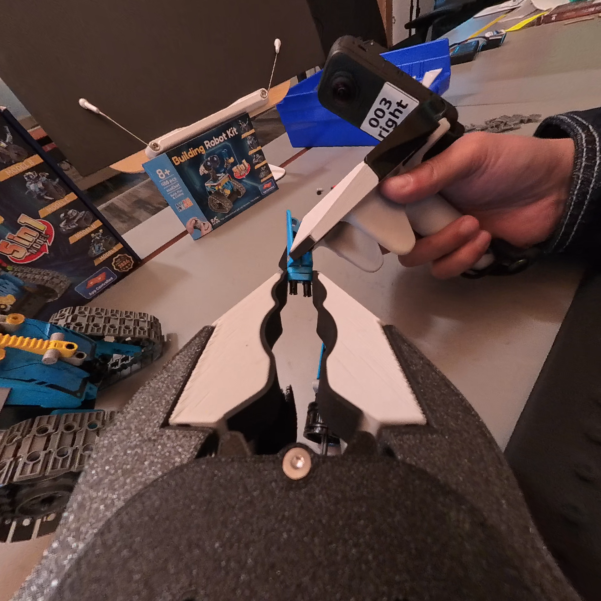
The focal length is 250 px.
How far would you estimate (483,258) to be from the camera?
18.9cm

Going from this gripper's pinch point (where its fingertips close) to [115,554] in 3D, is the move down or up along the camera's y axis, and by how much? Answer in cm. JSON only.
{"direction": "down", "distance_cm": 5.5}

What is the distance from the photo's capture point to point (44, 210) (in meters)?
0.316

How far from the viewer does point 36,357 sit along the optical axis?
0.171 metres

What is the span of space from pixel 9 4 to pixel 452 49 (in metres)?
1.010

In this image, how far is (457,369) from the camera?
0.622 ft

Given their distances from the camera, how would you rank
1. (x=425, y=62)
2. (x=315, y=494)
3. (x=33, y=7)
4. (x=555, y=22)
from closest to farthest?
(x=315, y=494)
(x=33, y=7)
(x=425, y=62)
(x=555, y=22)

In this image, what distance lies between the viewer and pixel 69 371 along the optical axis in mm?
183

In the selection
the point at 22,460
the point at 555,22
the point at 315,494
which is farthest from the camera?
the point at 555,22

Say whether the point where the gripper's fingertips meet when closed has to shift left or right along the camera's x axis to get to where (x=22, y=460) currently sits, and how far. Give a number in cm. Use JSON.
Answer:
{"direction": "left", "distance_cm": 15.9}

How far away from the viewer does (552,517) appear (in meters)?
0.118

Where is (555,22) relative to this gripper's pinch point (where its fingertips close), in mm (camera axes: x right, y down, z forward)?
(719, -771, 559)

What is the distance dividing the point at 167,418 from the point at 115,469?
0.013m

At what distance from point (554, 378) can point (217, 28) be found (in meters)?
0.565

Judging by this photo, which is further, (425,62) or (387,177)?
(425,62)

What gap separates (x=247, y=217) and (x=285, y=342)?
0.914 ft

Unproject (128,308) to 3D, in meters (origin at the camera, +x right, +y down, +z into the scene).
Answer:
(-0.244, 0.012, 0.357)

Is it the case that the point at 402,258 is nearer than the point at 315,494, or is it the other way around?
the point at 315,494

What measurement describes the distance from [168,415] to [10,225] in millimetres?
405

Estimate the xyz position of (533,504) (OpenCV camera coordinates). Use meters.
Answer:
(0.114, 0.100, 0.123)

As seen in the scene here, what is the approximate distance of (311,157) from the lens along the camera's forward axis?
541 mm

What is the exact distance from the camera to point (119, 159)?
0.358 meters

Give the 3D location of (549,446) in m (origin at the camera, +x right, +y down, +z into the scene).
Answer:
(0.133, 0.078, 0.135)

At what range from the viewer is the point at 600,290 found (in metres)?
0.182

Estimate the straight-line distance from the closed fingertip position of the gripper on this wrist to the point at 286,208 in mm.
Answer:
305

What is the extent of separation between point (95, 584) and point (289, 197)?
0.469 meters

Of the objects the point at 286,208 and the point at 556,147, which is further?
the point at 286,208
